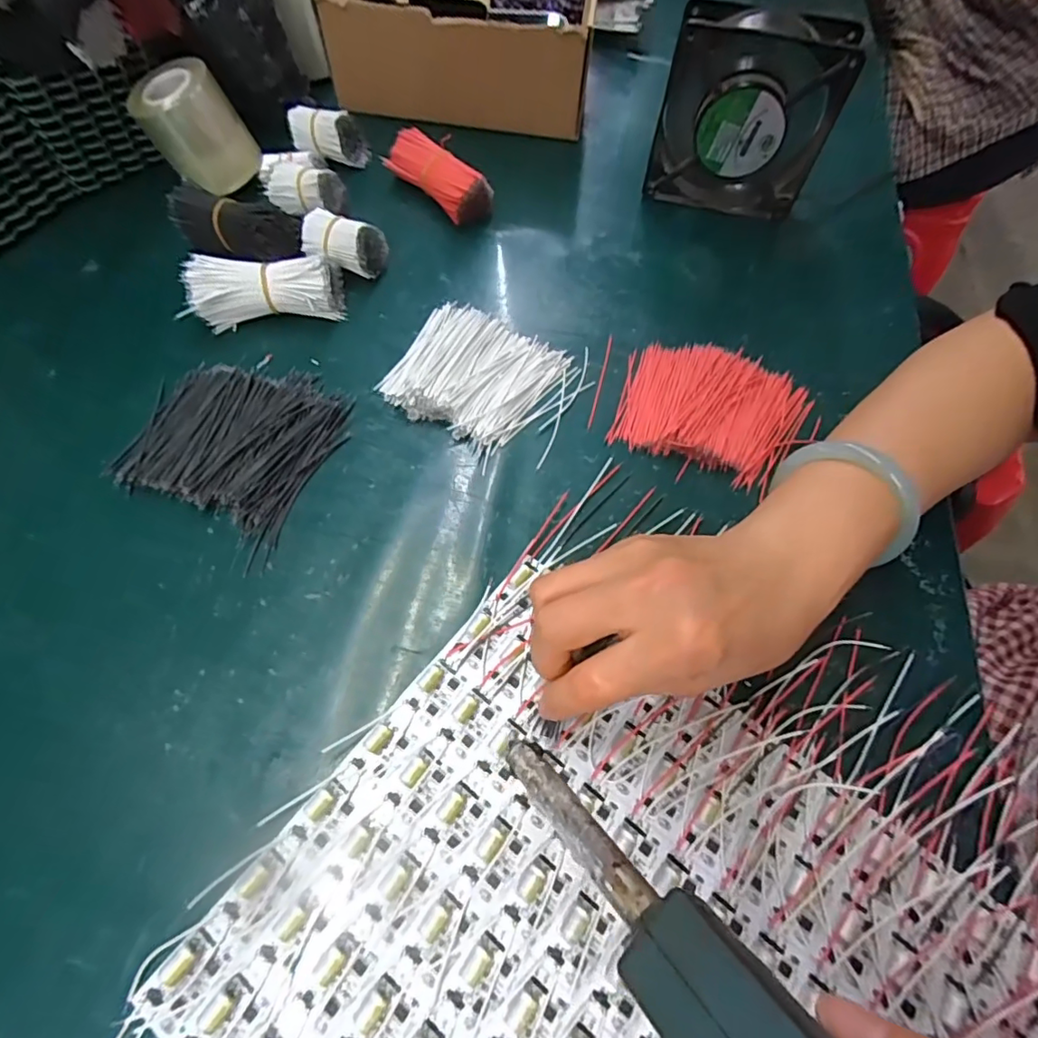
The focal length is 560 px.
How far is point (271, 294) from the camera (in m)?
0.351
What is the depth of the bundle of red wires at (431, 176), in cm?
43.5
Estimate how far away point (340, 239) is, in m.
0.378
